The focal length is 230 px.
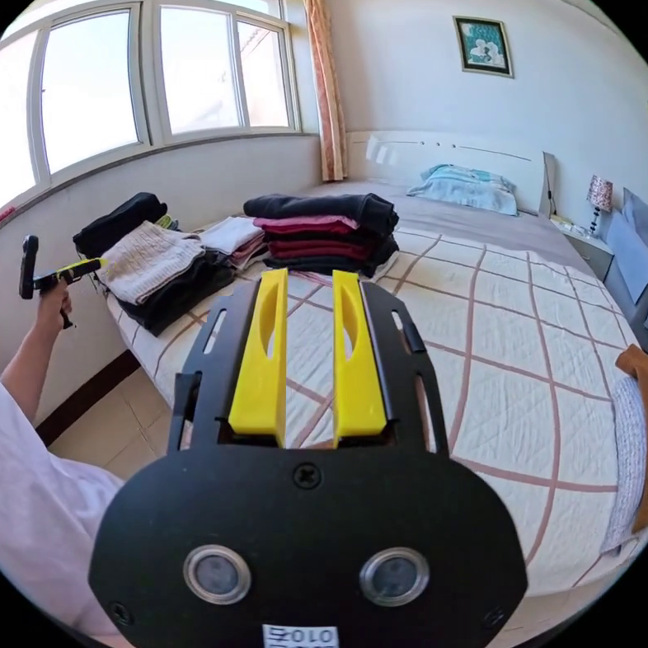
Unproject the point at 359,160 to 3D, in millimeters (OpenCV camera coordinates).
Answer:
(363, -1556, 1867)

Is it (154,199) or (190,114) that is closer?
(154,199)

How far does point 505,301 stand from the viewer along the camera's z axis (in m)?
0.479

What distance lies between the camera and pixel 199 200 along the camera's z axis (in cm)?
109.9

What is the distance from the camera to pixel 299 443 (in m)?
0.287

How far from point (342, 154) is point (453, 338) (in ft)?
6.896

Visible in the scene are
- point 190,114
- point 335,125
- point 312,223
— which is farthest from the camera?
point 335,125

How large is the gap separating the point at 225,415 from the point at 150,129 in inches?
64.27

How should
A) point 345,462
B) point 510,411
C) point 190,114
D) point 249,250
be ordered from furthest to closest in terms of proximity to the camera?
1. point 190,114
2. point 249,250
3. point 510,411
4. point 345,462

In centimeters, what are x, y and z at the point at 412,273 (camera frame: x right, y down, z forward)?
(24.3, -13.4, 59.6)

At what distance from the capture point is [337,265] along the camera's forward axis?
0.533 m

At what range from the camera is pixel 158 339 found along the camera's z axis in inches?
18.76

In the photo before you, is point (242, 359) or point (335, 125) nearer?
point (242, 359)

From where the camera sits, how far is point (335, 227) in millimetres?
485

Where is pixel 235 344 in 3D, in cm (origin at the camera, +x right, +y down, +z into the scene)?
(-3.2, 0.8, 8.0)

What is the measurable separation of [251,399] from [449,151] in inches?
89.51

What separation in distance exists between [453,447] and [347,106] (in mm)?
2573

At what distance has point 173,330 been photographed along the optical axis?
48.7 cm

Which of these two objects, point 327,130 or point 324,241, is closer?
point 324,241

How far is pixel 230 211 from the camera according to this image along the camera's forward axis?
50.61 inches

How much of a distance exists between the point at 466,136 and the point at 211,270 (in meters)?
2.156

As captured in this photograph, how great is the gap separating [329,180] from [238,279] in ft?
5.811

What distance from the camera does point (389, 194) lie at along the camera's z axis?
4.782ft
